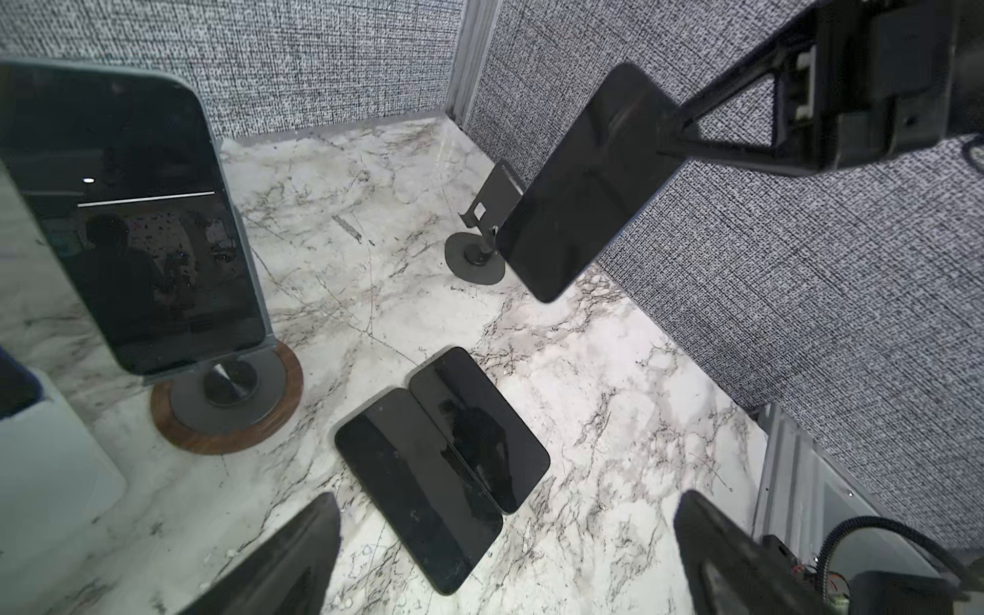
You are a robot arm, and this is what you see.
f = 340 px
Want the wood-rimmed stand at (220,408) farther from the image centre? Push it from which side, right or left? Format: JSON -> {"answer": "right"}
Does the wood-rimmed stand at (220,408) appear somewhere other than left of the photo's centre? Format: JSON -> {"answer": "no"}
